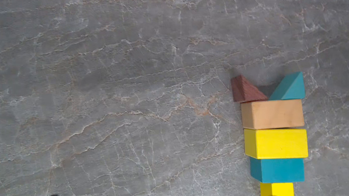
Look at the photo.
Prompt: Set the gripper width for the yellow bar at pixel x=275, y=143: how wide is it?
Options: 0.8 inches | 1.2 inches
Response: 1.2 inches

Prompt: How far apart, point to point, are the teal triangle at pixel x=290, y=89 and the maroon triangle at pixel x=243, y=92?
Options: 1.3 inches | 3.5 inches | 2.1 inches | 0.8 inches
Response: 2.1 inches

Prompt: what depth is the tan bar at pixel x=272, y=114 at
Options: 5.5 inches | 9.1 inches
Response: 9.1 inches

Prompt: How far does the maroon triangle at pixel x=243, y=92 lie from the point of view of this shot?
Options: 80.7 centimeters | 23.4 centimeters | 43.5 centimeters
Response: 23.4 centimeters

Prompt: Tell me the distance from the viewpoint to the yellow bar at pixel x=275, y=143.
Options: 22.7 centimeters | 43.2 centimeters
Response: 22.7 centimeters

